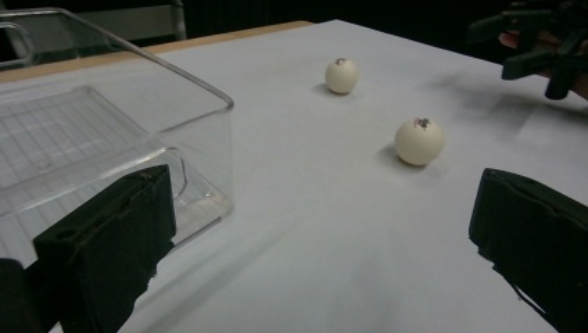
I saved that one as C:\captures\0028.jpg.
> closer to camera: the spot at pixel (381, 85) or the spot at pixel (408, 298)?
spot at pixel (408, 298)
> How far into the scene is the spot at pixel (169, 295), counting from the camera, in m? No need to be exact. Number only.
0.15
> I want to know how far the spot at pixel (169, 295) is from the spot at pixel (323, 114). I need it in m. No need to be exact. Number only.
0.23
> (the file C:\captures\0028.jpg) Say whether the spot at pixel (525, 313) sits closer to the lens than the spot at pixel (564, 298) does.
no
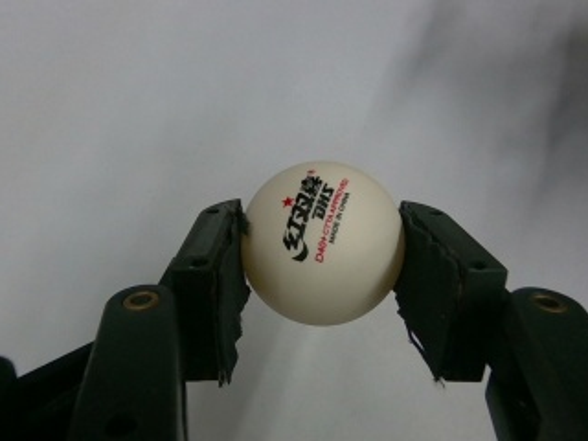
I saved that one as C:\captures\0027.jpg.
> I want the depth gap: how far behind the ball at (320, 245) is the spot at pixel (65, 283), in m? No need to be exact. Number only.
0.09
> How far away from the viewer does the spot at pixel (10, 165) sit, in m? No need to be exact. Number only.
0.18
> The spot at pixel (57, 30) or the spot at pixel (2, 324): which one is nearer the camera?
spot at pixel (2, 324)
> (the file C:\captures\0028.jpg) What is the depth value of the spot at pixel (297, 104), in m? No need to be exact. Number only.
0.33
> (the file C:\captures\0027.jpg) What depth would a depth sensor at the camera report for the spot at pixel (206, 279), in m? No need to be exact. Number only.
0.07
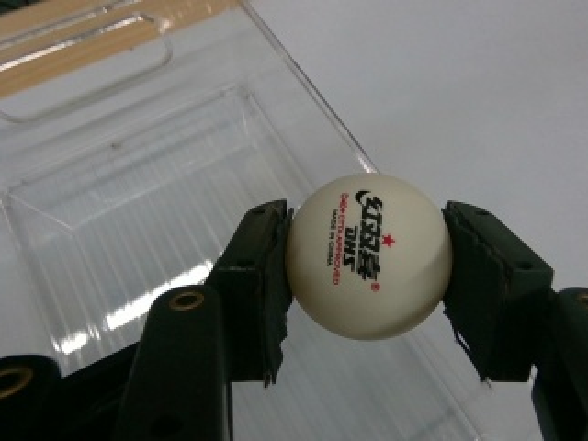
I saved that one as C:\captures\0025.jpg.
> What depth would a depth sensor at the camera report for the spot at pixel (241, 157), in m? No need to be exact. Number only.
0.23
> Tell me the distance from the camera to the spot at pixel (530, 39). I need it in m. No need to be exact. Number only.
0.26
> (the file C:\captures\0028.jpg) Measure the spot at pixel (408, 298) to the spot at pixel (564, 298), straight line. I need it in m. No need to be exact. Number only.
0.11
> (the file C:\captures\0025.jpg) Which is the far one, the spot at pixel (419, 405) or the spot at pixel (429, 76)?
spot at pixel (429, 76)
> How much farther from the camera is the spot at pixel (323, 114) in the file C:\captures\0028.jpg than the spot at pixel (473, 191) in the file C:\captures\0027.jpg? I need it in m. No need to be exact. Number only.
0.12
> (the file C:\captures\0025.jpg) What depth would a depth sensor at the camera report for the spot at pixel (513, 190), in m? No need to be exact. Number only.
0.22
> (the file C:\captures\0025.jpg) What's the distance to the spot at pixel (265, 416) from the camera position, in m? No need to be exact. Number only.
0.18
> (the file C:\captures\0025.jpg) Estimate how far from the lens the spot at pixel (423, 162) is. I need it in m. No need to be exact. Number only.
0.23
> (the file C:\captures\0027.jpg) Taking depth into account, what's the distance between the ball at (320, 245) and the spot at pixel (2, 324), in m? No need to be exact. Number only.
0.16
